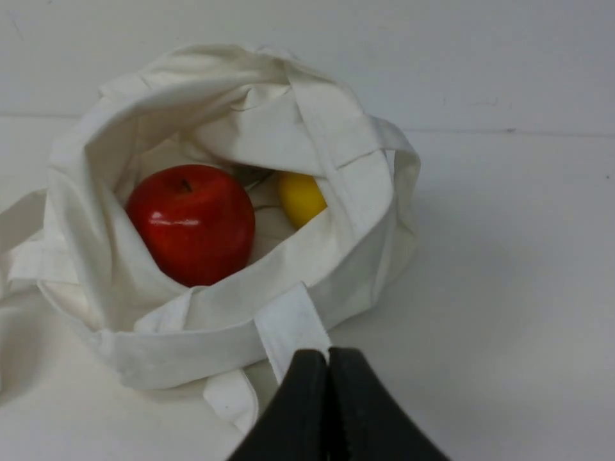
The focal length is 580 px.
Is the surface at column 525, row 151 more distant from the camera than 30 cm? yes
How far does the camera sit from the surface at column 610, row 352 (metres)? 0.334
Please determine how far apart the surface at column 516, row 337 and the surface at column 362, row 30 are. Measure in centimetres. 31.5
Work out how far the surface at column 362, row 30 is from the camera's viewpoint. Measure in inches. 20.8
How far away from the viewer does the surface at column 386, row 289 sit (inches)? 14.9
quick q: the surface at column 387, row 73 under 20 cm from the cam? no
